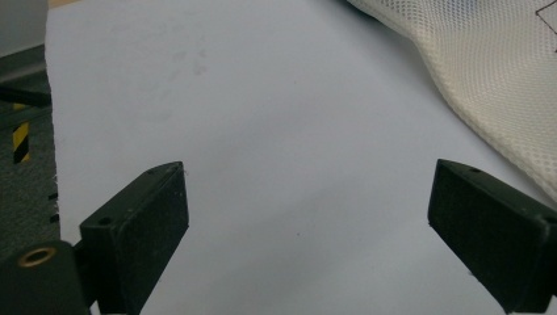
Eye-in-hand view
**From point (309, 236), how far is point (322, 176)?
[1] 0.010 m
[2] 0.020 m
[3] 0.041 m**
3

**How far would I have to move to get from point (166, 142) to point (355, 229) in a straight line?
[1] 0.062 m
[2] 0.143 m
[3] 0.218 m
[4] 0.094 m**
2

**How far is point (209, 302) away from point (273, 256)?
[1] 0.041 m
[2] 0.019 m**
1

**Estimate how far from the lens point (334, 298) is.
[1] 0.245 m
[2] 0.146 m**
2

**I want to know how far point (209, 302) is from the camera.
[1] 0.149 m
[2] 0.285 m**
1

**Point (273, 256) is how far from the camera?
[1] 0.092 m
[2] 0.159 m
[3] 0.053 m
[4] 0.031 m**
2

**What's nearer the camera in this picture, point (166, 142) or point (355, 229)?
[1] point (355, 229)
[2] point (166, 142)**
1

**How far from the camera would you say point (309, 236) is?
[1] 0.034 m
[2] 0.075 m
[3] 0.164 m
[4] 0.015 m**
3

